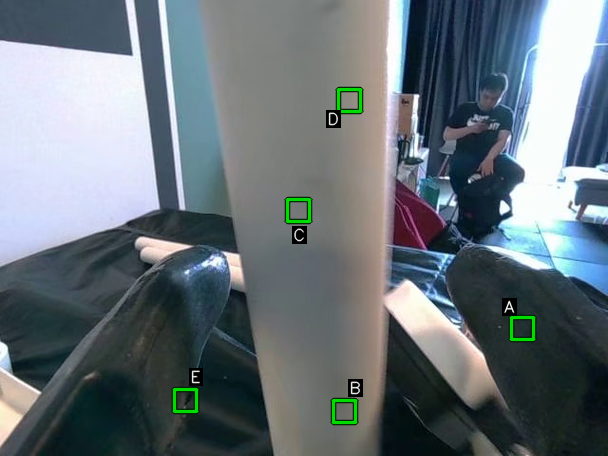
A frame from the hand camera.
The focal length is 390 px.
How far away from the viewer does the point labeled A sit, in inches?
2.9 inches.
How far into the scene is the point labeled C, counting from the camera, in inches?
2.9 inches.
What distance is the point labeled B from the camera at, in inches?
3.8 inches.
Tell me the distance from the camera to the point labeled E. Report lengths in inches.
3.0 inches.
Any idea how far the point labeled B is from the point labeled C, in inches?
2.2 inches.
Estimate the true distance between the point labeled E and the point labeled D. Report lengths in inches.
2.6 inches.
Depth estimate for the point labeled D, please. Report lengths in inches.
2.6 inches.
